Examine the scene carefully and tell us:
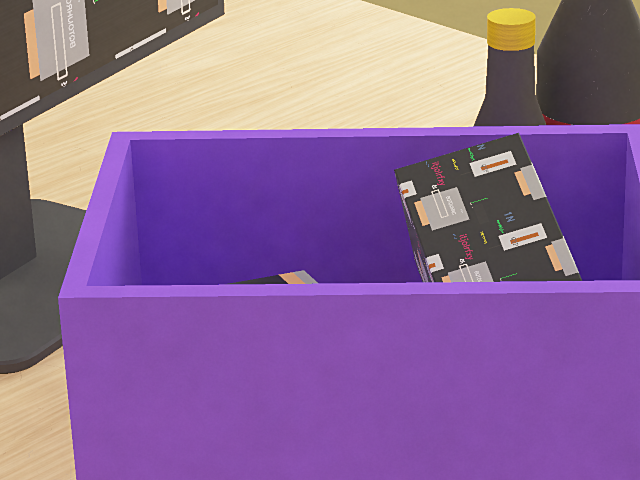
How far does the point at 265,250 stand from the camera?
1.163 metres

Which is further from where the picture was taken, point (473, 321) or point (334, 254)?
point (334, 254)

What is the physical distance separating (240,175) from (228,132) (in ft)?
0.082

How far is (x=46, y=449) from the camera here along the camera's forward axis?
126.1cm

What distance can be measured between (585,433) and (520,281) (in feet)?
0.264

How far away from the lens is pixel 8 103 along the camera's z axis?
1.399 meters

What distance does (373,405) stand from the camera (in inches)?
38.89

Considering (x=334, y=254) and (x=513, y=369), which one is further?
(x=334, y=254)

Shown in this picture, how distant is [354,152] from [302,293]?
0.616 ft

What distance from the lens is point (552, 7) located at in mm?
4412

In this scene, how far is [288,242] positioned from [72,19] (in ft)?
1.174

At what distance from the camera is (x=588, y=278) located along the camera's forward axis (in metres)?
1.164

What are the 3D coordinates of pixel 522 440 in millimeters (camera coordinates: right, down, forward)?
(99, 98, 993)

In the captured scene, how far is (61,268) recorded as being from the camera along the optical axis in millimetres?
1462

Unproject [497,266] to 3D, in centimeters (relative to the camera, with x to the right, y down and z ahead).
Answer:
(8.8, 1.3, 100.7)

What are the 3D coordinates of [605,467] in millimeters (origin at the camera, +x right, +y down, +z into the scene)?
(140, 112, 999)

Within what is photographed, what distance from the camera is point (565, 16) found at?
51.25 inches

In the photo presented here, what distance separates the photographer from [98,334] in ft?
3.201

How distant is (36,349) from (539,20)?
10.189 feet

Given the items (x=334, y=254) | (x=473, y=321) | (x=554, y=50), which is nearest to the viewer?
(x=473, y=321)

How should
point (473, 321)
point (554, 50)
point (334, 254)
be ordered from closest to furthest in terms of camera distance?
1. point (473, 321)
2. point (334, 254)
3. point (554, 50)

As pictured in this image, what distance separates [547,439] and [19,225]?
0.576 meters

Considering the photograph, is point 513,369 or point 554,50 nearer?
point 513,369
